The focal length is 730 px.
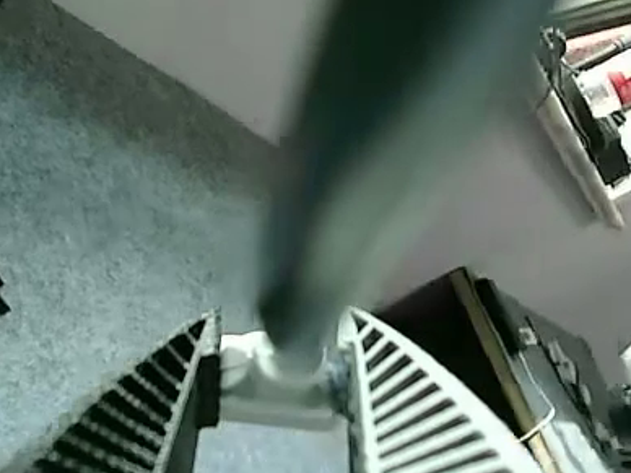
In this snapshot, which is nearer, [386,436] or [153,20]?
[386,436]

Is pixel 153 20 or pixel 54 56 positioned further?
pixel 153 20

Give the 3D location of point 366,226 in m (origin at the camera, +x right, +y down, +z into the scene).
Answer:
(0.007, -0.001, 0.101)

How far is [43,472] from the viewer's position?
0.09 metres

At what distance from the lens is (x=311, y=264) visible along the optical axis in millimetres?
111

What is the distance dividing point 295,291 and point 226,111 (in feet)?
1.96

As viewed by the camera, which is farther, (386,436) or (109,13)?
(109,13)

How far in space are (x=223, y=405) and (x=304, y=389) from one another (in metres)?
0.01

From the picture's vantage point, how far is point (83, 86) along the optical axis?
51.3cm

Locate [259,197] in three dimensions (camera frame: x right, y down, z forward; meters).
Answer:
(-0.053, -0.037, 0.685)

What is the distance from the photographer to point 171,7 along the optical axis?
559mm

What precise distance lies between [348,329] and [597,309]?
2.08 m

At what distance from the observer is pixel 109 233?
0.45m

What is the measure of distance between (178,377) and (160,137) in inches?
19.11

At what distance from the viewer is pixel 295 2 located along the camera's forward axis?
1.955ft

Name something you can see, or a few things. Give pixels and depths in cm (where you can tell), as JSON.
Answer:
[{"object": "black cord", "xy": [410, 33]}, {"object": "small white plug", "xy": [277, 389], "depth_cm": 12.6}]

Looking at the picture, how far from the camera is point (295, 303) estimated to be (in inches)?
4.64

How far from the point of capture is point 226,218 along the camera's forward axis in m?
0.60
